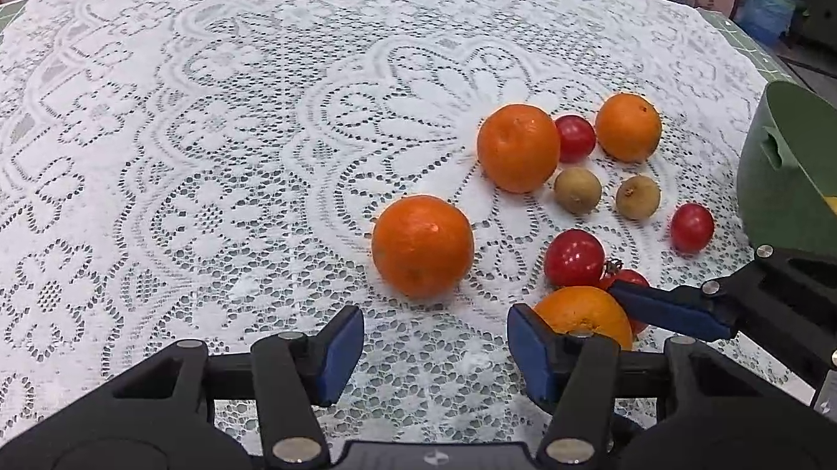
Drawing a vertical line through the red fruit located at (576, 256), how many of the orange located at (424, 239) and the red fruit located at (576, 256) lie strictly to its left in the picture: none or one? Answer: One.
Pulling a string tight with the orange located at (424, 239) as the anchor and the red fruit located at (576, 256) as the far end, which way does it stretch in the image, left or right? Answer: Right.
